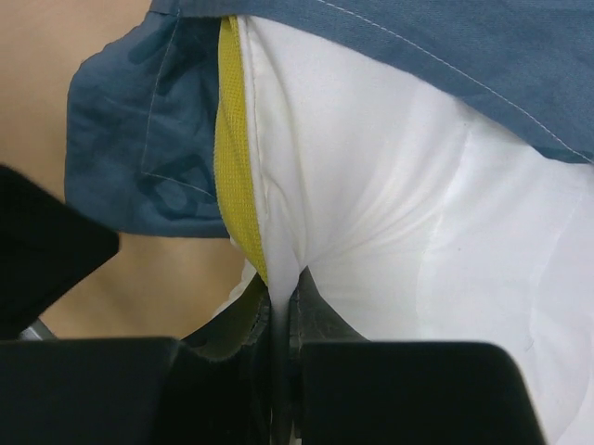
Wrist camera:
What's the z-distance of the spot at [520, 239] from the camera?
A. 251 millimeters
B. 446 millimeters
A. 251 millimeters

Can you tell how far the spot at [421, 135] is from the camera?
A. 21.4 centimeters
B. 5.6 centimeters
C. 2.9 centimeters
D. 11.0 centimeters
A. 21.4 centimeters

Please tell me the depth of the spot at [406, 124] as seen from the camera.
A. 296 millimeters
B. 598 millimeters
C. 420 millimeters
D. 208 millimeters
D. 208 millimeters

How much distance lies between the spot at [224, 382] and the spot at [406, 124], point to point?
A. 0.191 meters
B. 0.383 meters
A. 0.191 meters

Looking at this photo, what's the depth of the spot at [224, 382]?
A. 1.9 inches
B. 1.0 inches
A. 1.9 inches

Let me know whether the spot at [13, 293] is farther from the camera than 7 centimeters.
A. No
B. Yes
B. Yes

